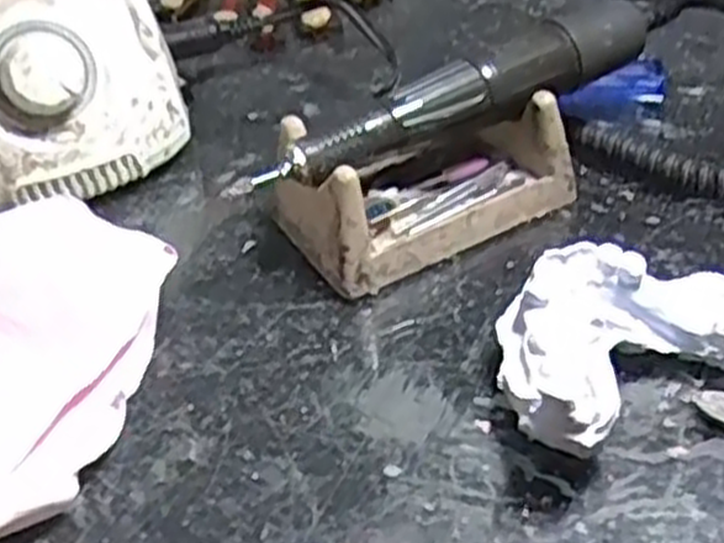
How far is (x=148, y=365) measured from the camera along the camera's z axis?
12.22 inches

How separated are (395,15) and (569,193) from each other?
0.19 meters

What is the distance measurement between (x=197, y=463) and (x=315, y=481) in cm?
3.5

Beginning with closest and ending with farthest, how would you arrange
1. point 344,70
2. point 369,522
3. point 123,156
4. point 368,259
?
point 369,522 → point 368,259 → point 123,156 → point 344,70

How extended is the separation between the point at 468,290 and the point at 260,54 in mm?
206

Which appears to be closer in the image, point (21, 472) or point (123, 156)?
point (21, 472)

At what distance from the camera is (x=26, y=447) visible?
27.9 centimetres

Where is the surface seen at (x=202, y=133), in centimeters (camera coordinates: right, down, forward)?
(-7.0, -6.1, 42.7)

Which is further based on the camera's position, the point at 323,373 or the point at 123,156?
the point at 123,156

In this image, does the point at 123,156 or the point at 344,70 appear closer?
the point at 123,156

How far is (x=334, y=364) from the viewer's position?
30.5 centimetres

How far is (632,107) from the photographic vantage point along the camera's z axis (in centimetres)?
40.5

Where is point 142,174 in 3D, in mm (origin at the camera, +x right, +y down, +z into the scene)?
(-87, -38, 383)

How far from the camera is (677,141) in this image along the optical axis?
15.20 inches

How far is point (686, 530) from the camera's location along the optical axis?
0.25 meters

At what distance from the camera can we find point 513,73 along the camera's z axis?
0.34 meters

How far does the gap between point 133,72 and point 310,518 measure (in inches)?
7.83

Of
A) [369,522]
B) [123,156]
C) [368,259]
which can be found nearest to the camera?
[369,522]

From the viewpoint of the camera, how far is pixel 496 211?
0.34 m

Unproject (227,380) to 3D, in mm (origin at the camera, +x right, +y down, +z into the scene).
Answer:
(-42, 34, 306)

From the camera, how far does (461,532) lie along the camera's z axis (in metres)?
0.25

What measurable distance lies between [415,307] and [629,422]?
0.274 feet

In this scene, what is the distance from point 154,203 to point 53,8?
0.271 feet
